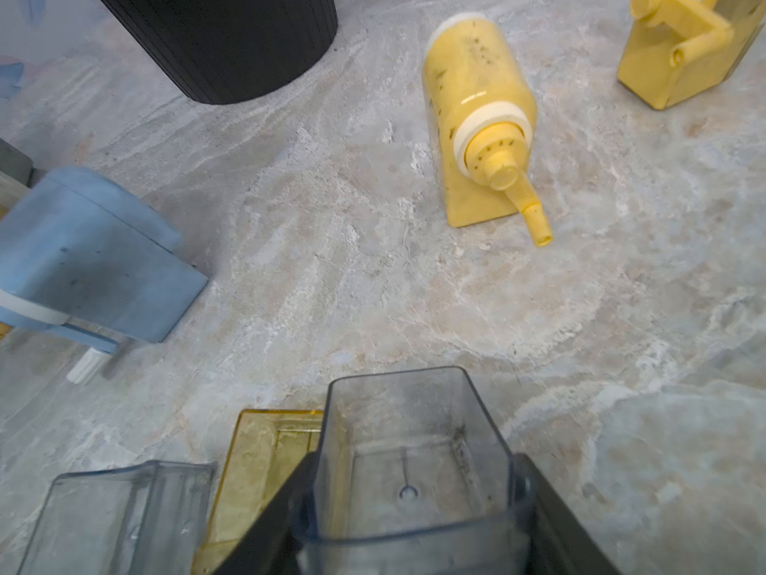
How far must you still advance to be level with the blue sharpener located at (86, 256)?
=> 0.084 m
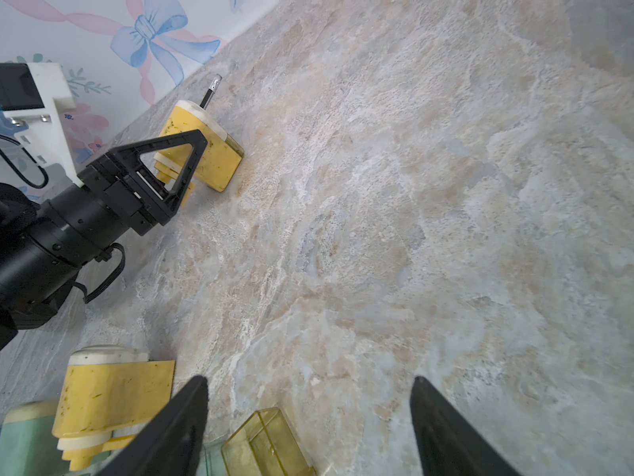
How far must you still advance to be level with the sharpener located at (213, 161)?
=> 0.253 m
